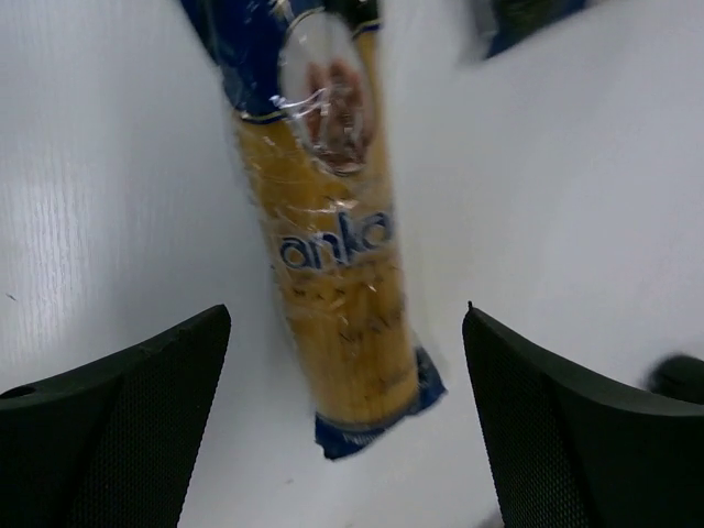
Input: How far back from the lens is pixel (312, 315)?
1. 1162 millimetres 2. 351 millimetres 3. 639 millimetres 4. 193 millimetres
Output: 4
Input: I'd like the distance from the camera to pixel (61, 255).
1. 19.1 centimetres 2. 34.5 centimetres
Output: 1
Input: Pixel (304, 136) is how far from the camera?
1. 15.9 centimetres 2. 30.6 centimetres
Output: 1
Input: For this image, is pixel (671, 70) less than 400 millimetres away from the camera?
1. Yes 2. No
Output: 1
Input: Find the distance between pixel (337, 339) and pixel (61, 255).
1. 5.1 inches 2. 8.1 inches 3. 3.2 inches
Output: 1
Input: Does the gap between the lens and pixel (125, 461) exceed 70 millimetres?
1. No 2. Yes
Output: 2
